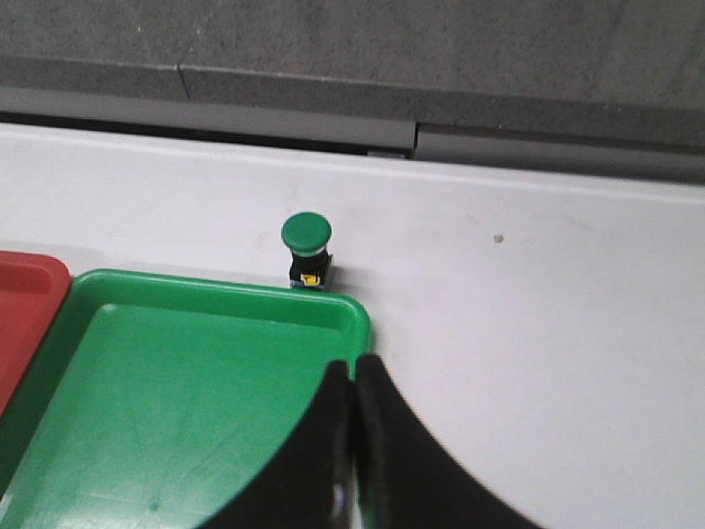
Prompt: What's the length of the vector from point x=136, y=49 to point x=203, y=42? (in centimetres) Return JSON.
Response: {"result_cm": 6.3}

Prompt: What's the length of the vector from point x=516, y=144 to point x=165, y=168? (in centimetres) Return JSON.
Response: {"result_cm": 35.2}

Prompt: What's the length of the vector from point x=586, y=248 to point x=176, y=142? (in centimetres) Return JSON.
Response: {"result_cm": 42.2}

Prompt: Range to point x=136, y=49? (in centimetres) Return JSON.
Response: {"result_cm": 52.0}

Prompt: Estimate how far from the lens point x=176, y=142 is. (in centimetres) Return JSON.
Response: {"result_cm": 58.0}

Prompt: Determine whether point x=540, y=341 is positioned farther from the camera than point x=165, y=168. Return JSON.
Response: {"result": false}

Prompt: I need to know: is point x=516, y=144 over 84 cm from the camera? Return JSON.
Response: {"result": false}

